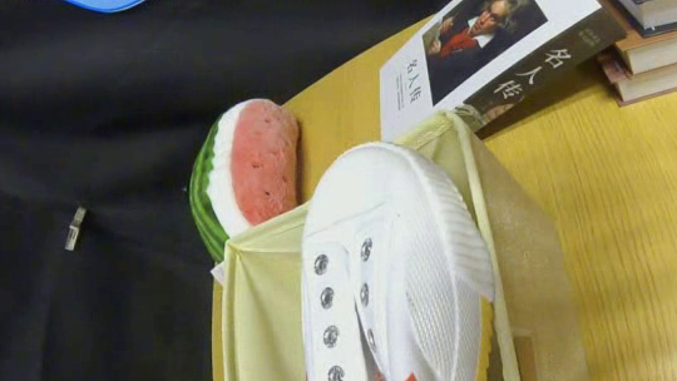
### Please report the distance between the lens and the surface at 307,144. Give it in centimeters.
65.4

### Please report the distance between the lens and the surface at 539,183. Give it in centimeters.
33.0

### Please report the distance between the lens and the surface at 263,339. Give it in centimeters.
28.1

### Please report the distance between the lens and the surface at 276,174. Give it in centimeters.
55.7

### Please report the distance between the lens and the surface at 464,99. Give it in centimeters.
33.1

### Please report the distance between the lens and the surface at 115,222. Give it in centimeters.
99.3

